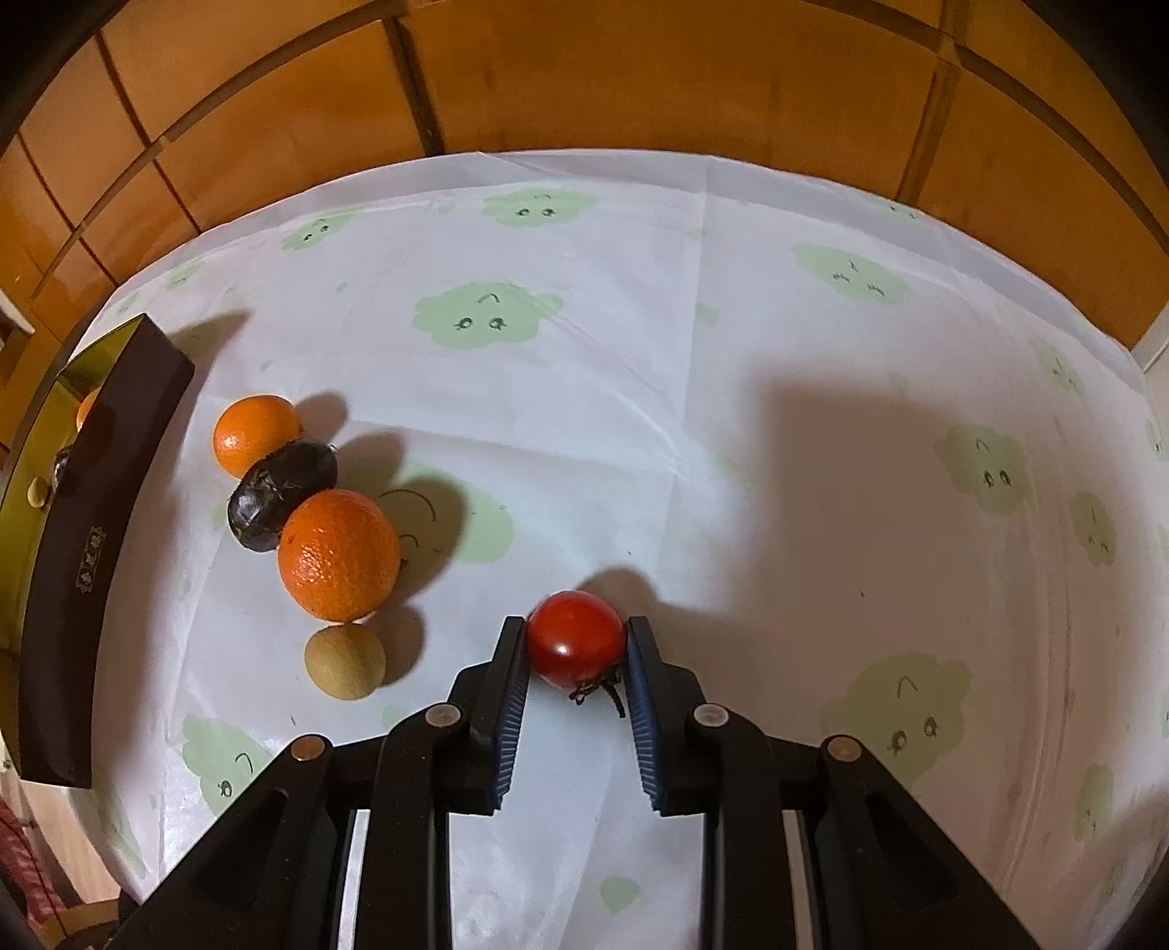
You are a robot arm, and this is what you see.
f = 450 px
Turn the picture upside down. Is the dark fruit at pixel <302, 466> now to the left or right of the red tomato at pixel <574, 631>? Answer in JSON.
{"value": "right"}

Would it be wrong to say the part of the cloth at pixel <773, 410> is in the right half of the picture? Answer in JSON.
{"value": "no"}

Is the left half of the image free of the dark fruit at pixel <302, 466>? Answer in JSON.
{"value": "no"}

